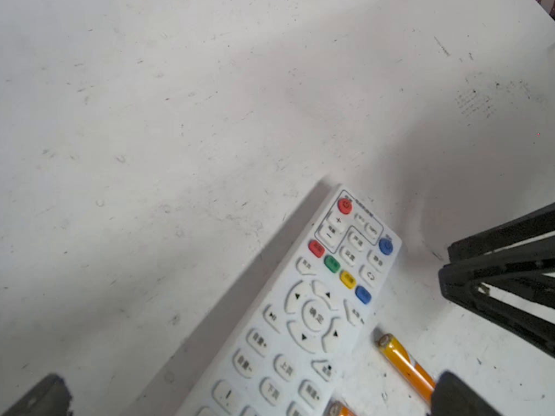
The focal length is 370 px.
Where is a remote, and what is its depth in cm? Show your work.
Pixel: (292, 358)
Edge pixels: (220, 348), (328, 407)
Size in pixels = √((328 − 220)² + (407 − 348)²) = 123 px
Actual size ≈ 5.3 cm
Depth = focal length × actual size ÷ size in pixels = 370 × 5.3 ÷ 123 = 15.9 cm
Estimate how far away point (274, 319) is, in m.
0.166
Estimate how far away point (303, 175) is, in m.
0.226
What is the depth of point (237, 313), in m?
0.180
